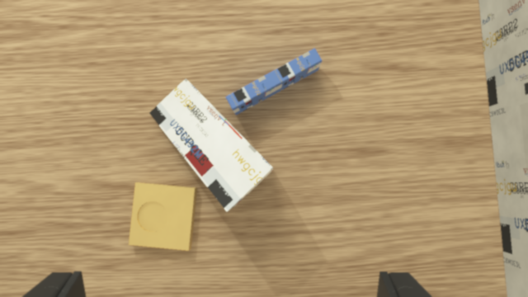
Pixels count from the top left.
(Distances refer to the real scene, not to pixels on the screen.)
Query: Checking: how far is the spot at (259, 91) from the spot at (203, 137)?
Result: Around 7 centimetres
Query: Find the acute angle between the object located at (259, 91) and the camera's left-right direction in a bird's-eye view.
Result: Around 29°
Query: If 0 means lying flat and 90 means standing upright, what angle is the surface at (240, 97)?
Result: Around 1°
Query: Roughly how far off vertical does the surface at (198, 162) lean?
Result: Around 57°
